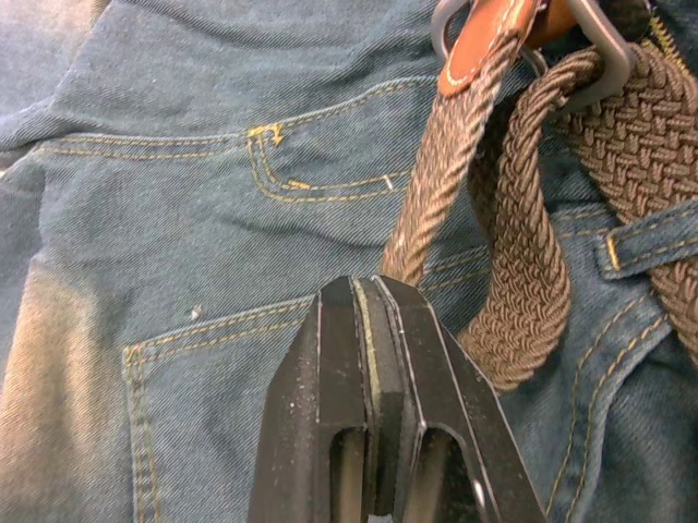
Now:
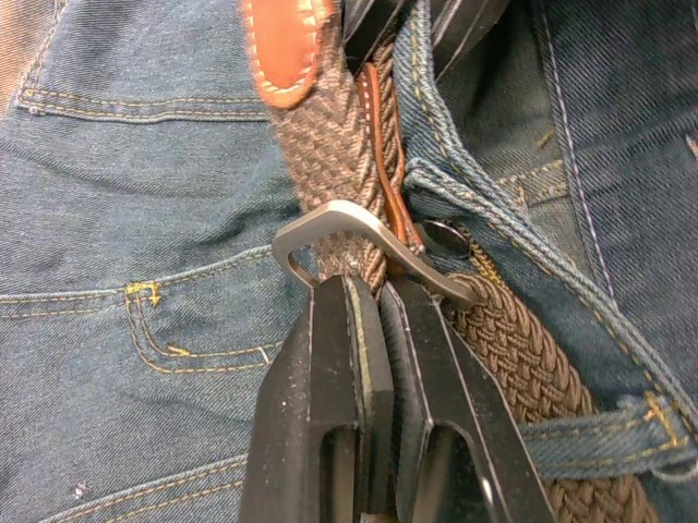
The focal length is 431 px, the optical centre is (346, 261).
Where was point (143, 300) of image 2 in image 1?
[265, 140]
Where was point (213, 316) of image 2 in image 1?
[335, 152]
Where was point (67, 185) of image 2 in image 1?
[195, 40]
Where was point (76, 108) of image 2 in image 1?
out of view
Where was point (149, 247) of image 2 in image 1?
[275, 91]
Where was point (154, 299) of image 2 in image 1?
[276, 139]
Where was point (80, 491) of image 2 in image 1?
[196, 313]
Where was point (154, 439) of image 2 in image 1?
[267, 270]
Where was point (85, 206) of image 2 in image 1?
[211, 59]
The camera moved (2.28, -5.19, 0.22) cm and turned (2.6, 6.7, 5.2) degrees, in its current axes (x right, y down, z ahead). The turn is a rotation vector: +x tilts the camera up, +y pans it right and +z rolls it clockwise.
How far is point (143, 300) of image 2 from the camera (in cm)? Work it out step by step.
In image 1: (265, 140)
Lens distortion: small
Without the rotation = (265, 140) rotated by (-2.6, -6.7, -5.2) degrees = (203, 168)
Parallax in y = 168 - 300 = -132 px
Pixels from centre = 168 - 261 = -93 px
Depth = (focal length × move down - pixels from centre × move ahead) / parallax = (431 × (-5.19) - (-93) × 0.22) / (-132) = (-2236.89 - (-20.46)) / (-132) = -2216.43 / (-132) = 16.8 cm
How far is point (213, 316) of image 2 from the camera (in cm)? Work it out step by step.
In image 1: (335, 152)
Lens distortion: small
Without the rotation = (335, 152) rotated by (-2.6, -6.7, -5.2) degrees = (276, 175)
Parallax in y = 175 - 316 = -141 px
Pixels from centre = 175 - 261 = -86 px
Depth = (focal length × move down - pixels from centre × move ahead) / parallax = (431 × (-5.19) - (-86) × 0.22) / (-141) = (-2236.89 - (-18.92)) / (-141) = -2217.97 / (-141) = 15.7 cm
